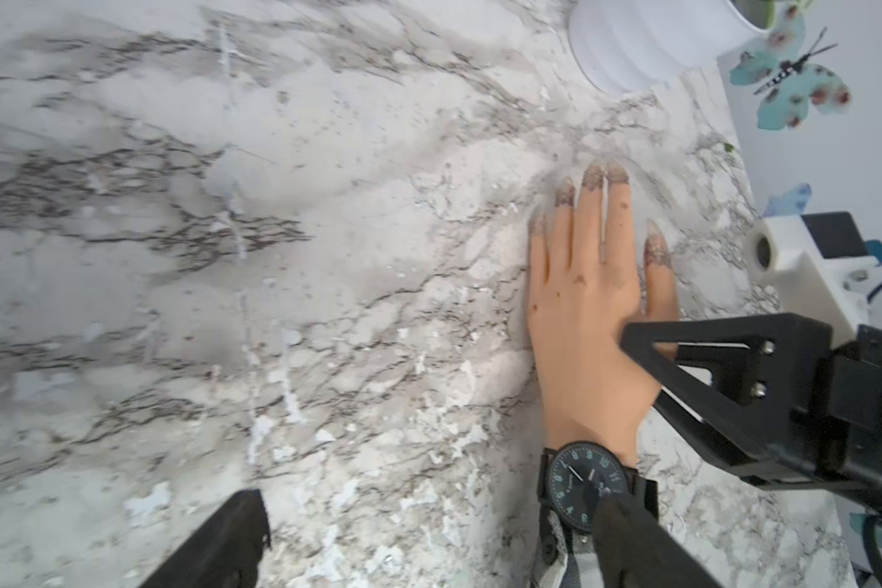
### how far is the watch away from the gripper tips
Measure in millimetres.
About 154 millimetres.

